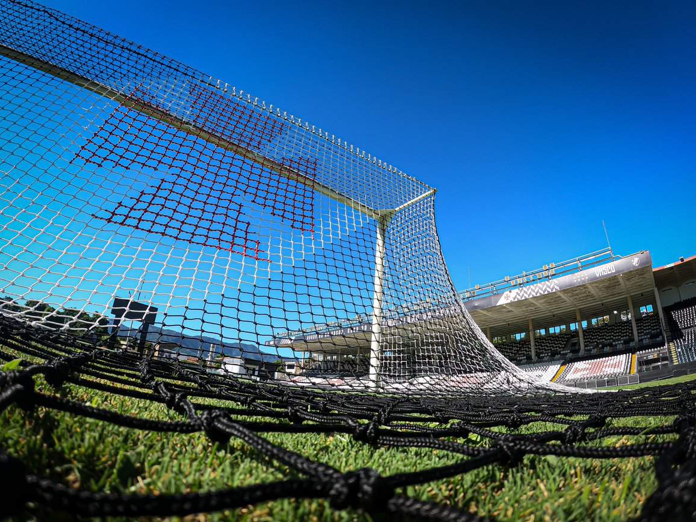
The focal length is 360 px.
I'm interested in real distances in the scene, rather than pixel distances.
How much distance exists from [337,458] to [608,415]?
1404mm

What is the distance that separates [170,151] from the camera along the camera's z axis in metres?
3.48

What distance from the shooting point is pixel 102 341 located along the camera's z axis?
99.3 inches

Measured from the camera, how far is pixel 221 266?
328 centimetres

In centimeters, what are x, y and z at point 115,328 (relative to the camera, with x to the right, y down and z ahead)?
(-170, 49, 263)

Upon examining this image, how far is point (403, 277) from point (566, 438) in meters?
3.72

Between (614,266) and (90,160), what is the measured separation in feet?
58.5

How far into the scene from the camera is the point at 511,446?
35.1 inches

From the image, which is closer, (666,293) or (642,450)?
(642,450)

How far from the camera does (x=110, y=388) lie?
119cm

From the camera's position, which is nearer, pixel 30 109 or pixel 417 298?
pixel 30 109

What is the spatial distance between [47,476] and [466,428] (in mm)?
1202

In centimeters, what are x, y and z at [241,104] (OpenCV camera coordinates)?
(-124, -182, 417)

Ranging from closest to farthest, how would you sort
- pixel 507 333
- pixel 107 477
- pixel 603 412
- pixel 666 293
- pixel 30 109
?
pixel 107 477, pixel 603 412, pixel 30 109, pixel 666 293, pixel 507 333

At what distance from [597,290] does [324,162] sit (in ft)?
56.9

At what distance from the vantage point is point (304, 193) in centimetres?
425

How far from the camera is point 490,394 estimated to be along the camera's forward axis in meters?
3.82

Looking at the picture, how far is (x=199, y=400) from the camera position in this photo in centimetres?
222

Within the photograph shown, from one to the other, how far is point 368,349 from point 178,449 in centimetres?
383

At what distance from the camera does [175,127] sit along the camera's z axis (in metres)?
3.66

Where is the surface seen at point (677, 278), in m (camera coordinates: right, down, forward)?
(17.44, 0.91, 18.73)

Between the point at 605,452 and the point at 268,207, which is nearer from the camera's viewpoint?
the point at 605,452

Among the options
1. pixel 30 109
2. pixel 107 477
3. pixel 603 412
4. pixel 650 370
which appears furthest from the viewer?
pixel 650 370
